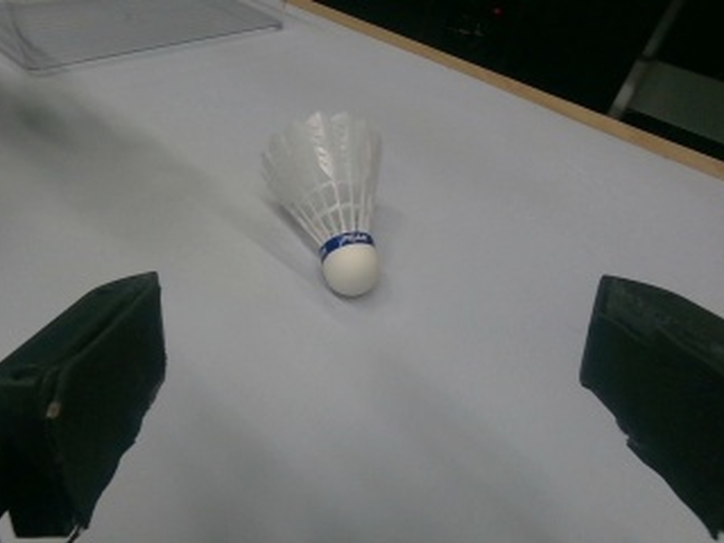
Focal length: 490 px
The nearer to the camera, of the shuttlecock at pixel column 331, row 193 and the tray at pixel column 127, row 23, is the shuttlecock.
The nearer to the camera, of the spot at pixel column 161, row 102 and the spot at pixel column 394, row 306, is the spot at pixel column 394, row 306.
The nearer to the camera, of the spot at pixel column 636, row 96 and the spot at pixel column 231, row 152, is the spot at pixel column 231, row 152.
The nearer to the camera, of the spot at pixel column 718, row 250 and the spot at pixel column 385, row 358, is the spot at pixel column 385, row 358.
